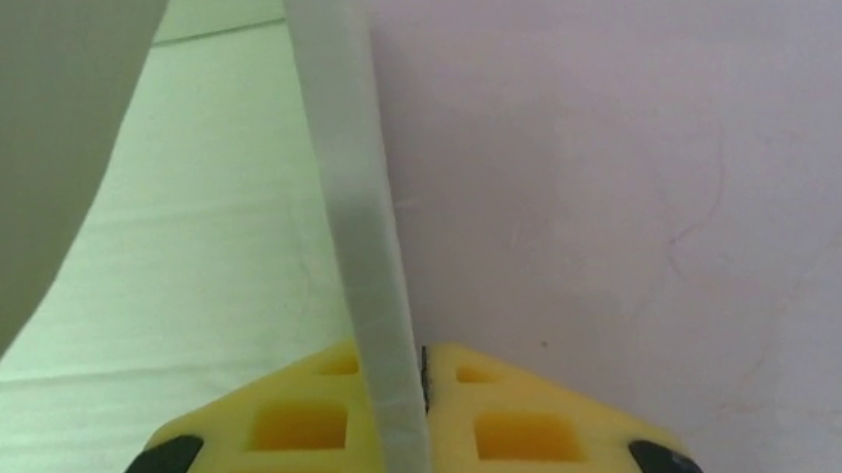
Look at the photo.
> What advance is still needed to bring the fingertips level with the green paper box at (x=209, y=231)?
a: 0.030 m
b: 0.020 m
b
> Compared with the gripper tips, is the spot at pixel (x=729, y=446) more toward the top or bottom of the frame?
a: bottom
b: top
a
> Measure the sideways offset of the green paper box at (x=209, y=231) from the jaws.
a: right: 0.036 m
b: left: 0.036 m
b
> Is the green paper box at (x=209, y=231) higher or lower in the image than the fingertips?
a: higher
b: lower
a
